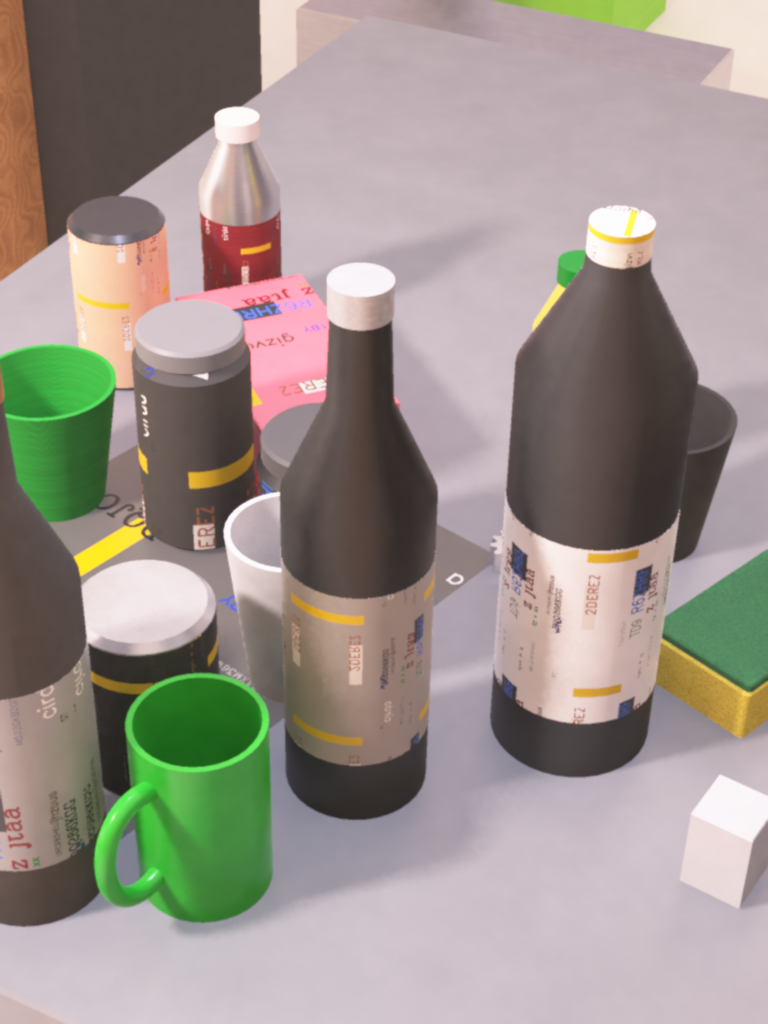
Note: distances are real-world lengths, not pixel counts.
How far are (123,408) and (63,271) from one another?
20.2 centimetres

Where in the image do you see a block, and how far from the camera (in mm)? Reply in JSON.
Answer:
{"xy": [727, 842], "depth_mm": 883}

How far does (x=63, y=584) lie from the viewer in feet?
2.600

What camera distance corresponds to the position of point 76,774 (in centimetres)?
84.6

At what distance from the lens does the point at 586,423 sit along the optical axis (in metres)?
0.839

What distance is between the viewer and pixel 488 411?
4.128 ft

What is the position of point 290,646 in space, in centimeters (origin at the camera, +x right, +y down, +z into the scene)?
(-4.7, 6.7, 90.0)

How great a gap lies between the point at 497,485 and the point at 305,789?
0.312m

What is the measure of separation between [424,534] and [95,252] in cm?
44.6

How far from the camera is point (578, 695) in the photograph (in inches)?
36.96

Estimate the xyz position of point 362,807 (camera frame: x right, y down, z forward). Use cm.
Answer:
(-1.1, 15.4, 94.2)

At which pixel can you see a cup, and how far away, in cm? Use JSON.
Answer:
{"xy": [64, 443], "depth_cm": 110.3}

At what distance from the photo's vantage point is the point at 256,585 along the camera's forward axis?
96.0 cm

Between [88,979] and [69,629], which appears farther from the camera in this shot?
[88,979]

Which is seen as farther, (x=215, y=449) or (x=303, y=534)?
(x=215, y=449)

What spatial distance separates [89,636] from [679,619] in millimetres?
335

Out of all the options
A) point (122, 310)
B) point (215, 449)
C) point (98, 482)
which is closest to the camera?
point (215, 449)

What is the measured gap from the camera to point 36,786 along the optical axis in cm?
83.2

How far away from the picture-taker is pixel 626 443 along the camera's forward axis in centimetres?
84.4
